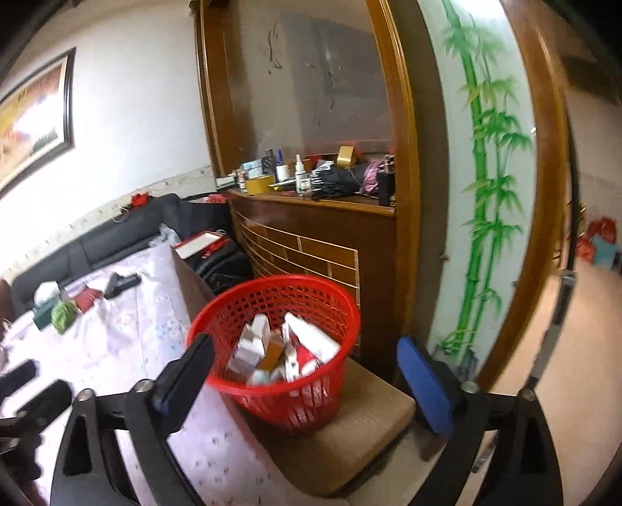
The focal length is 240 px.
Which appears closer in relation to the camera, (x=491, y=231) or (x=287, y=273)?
(x=491, y=231)

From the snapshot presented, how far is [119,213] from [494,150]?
6.563ft

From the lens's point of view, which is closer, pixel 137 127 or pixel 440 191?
pixel 440 191

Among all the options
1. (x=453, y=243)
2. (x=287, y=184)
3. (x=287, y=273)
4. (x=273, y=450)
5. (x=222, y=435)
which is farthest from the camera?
(x=287, y=273)

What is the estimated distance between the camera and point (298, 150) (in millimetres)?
821

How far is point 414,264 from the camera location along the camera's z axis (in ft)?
1.43

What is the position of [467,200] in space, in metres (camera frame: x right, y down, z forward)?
(0.335, -0.143, 0.400)

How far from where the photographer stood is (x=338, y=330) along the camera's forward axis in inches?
12.79

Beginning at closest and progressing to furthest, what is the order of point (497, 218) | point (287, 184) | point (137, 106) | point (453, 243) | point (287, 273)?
point (497, 218), point (453, 243), point (287, 184), point (287, 273), point (137, 106)

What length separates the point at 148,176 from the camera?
1.42 m

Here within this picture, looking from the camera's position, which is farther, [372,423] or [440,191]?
[440,191]

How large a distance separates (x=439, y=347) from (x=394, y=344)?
0.18 metres

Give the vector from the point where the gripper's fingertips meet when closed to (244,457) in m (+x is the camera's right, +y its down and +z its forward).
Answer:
(-0.057, 0.135, 0.034)

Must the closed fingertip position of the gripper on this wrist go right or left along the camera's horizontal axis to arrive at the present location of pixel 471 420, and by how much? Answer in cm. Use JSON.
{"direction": "right", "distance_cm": 5.0}

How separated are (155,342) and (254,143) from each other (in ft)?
3.66

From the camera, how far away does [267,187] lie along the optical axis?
0.78m

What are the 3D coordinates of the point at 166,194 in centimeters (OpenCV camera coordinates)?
(-106.2, -57.2, 153.5)

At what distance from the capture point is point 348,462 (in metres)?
0.25

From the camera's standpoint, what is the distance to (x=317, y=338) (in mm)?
289

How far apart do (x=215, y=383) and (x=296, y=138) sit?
33.39 inches

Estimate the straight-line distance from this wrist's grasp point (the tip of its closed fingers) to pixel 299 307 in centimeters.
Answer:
24.0

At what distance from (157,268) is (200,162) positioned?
4.628 feet

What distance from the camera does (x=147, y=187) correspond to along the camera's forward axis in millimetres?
1434

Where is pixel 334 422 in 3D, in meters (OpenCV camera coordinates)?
(0.042, 0.232, 0.307)

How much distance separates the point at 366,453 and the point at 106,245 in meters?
1.75

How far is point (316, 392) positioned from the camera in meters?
0.23

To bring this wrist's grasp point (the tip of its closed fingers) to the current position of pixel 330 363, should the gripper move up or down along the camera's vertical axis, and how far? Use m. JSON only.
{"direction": "down", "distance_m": 0.049}
